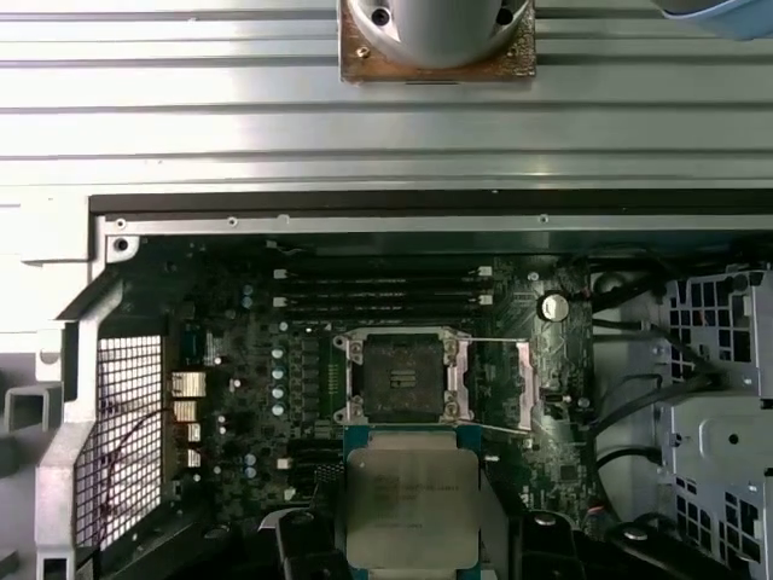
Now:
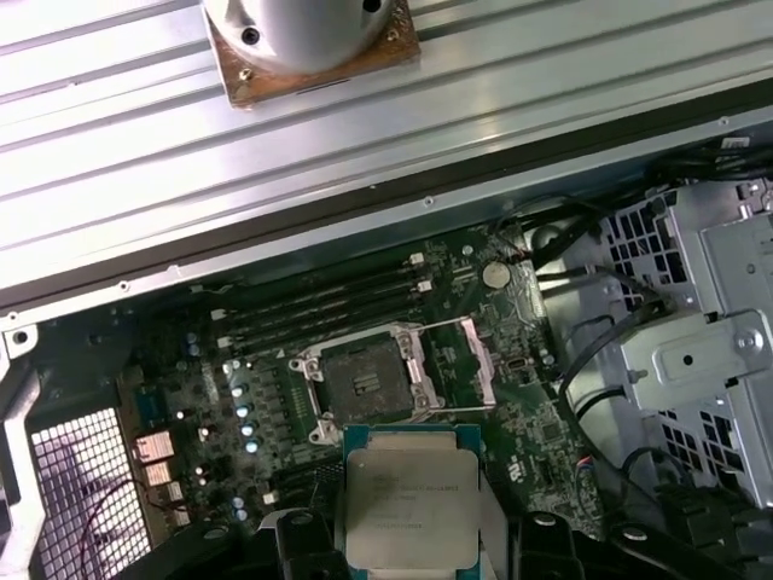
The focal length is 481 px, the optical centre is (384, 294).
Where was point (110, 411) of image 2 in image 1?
[158, 338]
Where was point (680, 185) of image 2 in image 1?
[762, 268]
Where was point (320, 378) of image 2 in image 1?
[360, 362]
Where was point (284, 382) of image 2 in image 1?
[324, 356]
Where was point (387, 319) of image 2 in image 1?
[439, 322]
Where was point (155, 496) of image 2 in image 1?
[175, 431]
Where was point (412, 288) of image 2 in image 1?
[471, 298]
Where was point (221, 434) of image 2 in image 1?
[250, 390]
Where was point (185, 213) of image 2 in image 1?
[269, 169]
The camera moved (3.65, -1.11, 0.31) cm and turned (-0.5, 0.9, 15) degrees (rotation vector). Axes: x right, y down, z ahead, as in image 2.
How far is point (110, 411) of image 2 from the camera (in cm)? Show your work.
Match in image 1: (158, 338)
Lens distortion: small
Without the rotation = (158, 338) rotated by (0.5, -0.9, -15) degrees = (168, 392)
Parallax in x = 168 - 110 = 58 px
Pixels from centre = 168 - 384 = -216 px
Depth = (focal length * move right - pixels from centre * move ahead) / parallax = (481 * 3.65 - (-216) * 0.31) / 58 = (1755.65 - (-66.96)) / 58 = 1822.61 / 58 = 31.4 cm
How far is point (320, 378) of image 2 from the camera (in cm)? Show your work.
Match in image 1: (360, 362)
Lens distortion: small
Without the rotation = (360, 362) rotated by (0.5, -0.9, -15) degrees = (370, 363)
Parallax in x = 370 - 320 = 50 px
Pixels from centre = 370 - 384 = -14 px
Depth = (focal length * move right - pixels from centre * move ahead) / parallax = (481 * 3.65 - (-14) * 0.31) / 50 = (1755.65 - (-4.34)) / 50 = 1759.99 / 50 = 35.2 cm
